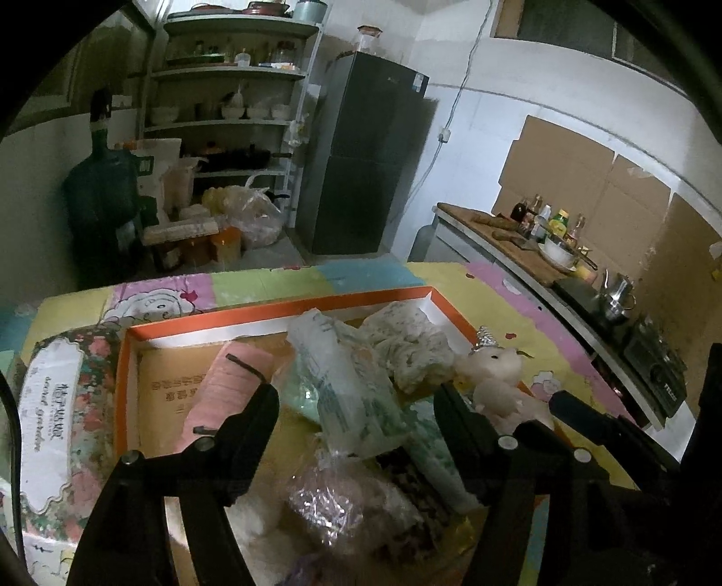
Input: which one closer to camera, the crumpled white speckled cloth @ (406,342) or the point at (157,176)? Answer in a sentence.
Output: Comparing how far the crumpled white speckled cloth @ (406,342) and the point at (157,176) are from the camera, the nearer is the crumpled white speckled cloth @ (406,342).
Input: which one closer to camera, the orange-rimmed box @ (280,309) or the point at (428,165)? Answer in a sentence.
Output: Comparing how far the orange-rimmed box @ (280,309) and the point at (428,165) are from the camera, the nearer is the orange-rimmed box @ (280,309).
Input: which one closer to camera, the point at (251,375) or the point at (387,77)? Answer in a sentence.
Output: Comparing how far the point at (251,375) and the point at (387,77) are from the camera, the nearer is the point at (251,375).
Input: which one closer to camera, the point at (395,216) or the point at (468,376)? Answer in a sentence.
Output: Comparing how far the point at (395,216) and the point at (468,376) are from the camera, the nearer is the point at (468,376).
